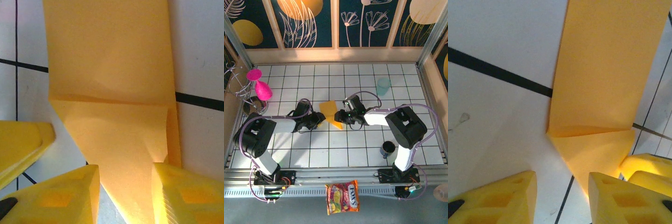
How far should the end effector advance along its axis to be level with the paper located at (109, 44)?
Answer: Something like 4.7 centimetres.
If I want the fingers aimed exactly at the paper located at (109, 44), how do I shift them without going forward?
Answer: Roughly 0.8 centimetres to the left and 4.6 centimetres up.
